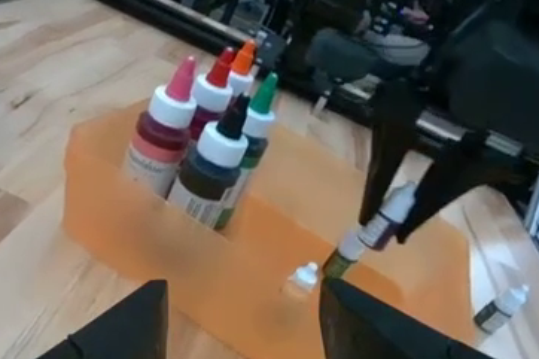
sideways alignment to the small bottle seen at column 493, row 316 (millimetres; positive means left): -236
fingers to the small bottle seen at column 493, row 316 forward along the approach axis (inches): 10
